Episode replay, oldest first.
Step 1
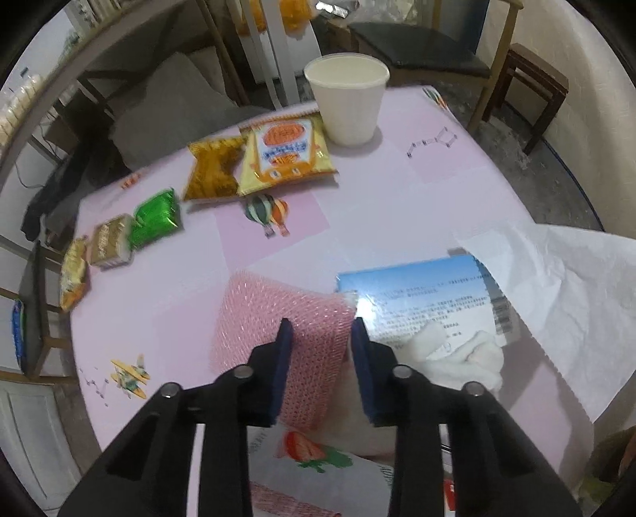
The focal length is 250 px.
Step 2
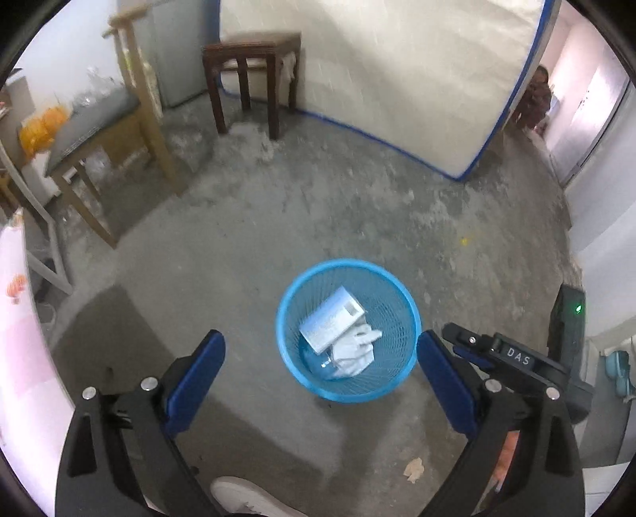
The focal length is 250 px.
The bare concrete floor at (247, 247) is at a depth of 0.68 metres.
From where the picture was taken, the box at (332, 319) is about 0.49 metres away.
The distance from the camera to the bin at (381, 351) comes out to 0.50 metres.
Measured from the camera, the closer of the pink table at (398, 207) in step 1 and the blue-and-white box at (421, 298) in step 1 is the blue-and-white box.
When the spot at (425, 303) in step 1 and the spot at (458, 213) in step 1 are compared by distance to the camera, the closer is the spot at (425, 303) in step 1.
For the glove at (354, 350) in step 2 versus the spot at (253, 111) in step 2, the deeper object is the spot at (253, 111) in step 2.
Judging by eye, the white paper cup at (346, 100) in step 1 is 0.17 metres from the camera.
